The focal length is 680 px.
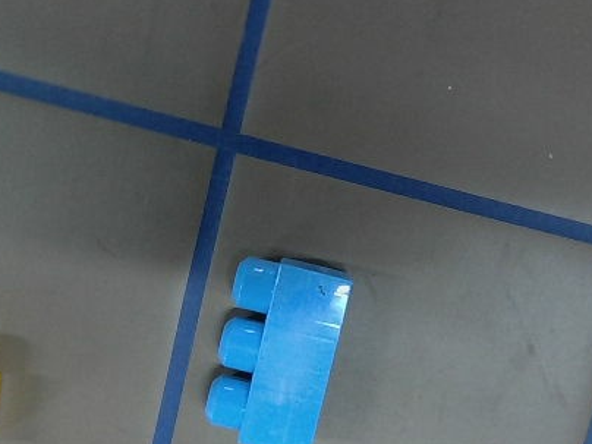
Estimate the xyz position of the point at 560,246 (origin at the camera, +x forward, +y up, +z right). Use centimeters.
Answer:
(36.5, -1.3, 14.5)

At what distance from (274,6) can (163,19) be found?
0.057 metres

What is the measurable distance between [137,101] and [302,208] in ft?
0.332

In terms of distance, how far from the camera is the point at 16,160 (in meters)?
0.364

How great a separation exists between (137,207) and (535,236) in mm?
215

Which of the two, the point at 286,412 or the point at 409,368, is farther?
the point at 409,368

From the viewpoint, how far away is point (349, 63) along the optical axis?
1.182 feet

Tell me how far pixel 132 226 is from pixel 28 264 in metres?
0.059

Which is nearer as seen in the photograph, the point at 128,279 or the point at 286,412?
the point at 286,412

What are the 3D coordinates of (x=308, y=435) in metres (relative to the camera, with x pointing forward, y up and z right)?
(0.340, -0.109, 0.006)

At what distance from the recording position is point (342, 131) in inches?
14.25

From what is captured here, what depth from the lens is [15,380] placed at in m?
0.371

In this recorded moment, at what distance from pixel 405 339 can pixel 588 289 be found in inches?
4.14

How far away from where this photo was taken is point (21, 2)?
359mm

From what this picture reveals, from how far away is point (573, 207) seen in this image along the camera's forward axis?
363 millimetres

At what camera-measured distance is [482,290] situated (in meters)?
0.367

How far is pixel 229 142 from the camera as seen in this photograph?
36.3 centimetres

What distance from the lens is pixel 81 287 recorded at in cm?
36.8

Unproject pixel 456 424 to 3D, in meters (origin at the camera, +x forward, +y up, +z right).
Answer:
(0.371, -0.114, 0.090)

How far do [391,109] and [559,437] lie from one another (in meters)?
0.207

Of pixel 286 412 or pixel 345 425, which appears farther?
pixel 345 425
